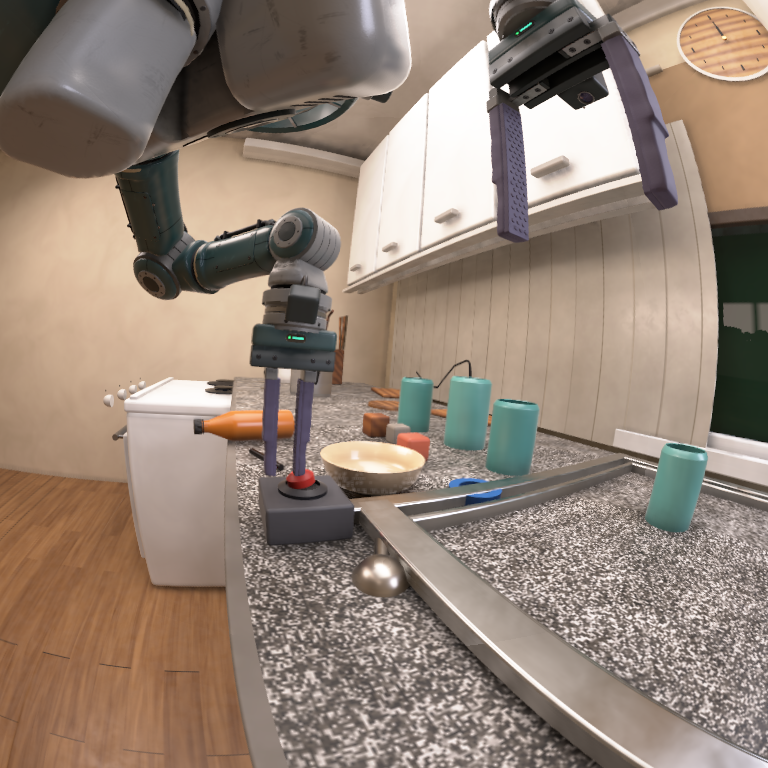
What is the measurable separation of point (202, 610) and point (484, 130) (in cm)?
217.2

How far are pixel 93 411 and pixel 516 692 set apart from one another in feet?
9.420

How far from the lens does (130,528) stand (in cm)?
148.9

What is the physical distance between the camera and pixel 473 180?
1016mm

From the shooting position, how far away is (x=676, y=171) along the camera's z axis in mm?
628

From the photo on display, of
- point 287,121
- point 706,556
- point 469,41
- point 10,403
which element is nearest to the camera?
point 706,556

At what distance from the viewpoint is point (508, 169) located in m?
0.161

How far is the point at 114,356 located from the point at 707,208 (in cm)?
325.5

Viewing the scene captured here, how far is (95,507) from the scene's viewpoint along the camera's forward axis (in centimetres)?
156.5

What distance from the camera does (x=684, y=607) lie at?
169 mm

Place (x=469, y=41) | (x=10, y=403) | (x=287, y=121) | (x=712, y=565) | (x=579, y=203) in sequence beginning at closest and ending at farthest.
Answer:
(x=712, y=565), (x=287, y=121), (x=579, y=203), (x=469, y=41), (x=10, y=403)

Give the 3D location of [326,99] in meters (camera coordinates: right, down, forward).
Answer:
(-0.022, -0.109, 0.096)

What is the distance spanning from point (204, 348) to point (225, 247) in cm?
222.4

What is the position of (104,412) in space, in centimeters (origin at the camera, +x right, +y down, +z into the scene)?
(-209.6, 21.4, 193.6)

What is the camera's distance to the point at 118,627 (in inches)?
30.89

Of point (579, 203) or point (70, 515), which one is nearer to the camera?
point (579, 203)

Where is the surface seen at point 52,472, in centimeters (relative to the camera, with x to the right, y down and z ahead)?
(-266.8, 71.2, 173.1)

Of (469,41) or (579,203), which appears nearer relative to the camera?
(579,203)

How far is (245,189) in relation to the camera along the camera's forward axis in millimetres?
2201

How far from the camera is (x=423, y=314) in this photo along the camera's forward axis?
2.052m

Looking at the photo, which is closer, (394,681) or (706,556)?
(394,681)

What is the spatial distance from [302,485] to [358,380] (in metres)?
2.451

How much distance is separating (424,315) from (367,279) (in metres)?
0.425
